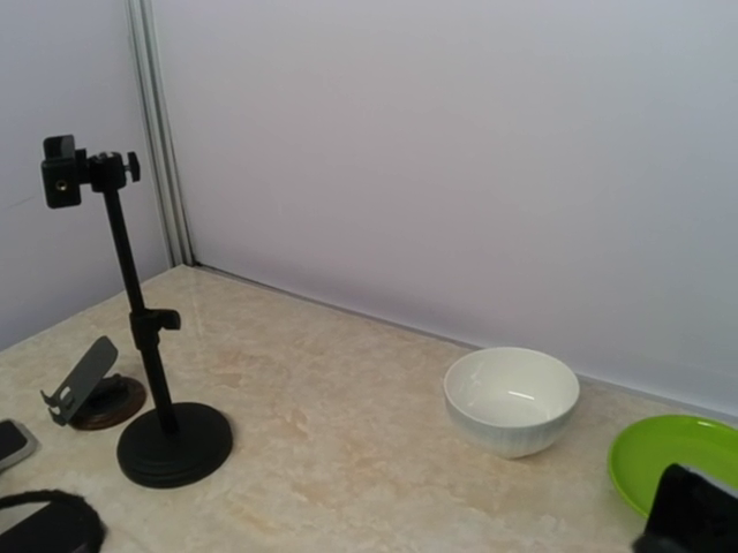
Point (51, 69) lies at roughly 30 inches from the camera.
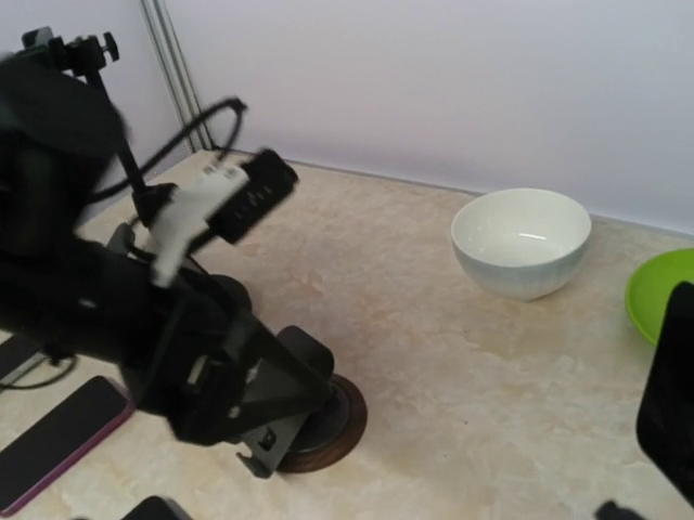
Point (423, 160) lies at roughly 27 inches from the camera.
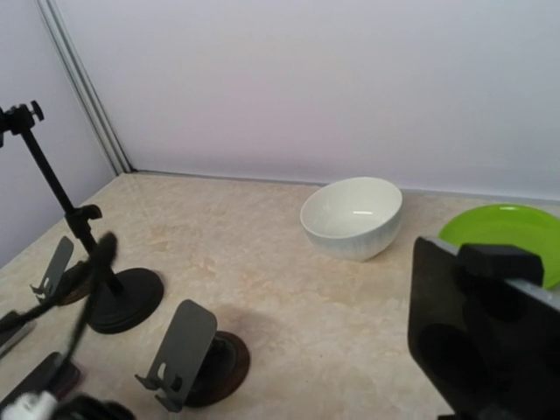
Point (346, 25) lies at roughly 22 inches from the camera.
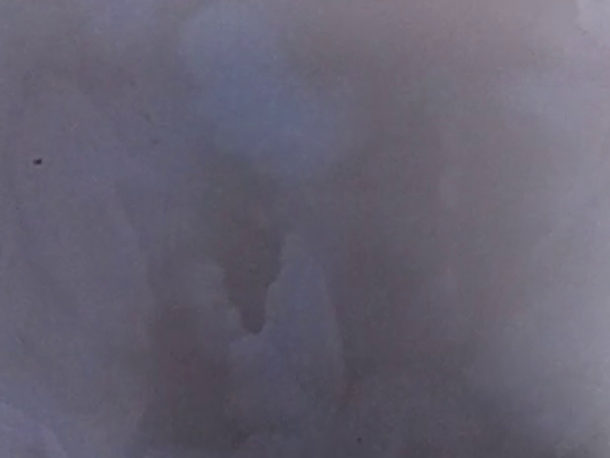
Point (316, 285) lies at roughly 4 inches from the camera.
